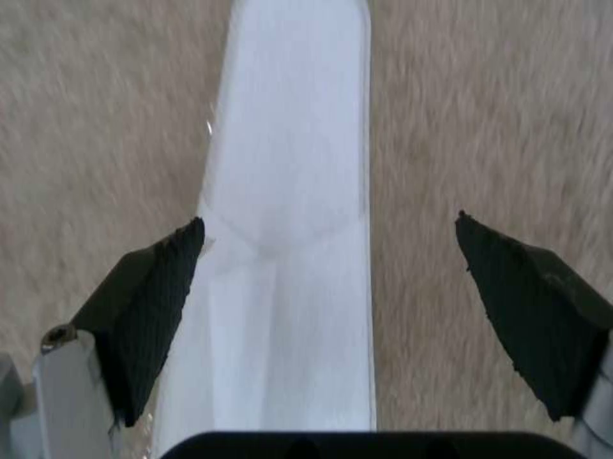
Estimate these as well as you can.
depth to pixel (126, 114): 18 centimetres
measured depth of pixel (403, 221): 17 centimetres
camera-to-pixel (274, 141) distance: 17 centimetres
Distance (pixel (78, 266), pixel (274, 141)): 12 centimetres
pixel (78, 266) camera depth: 17 centimetres
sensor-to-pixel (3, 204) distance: 18 centimetres
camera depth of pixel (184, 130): 18 centimetres
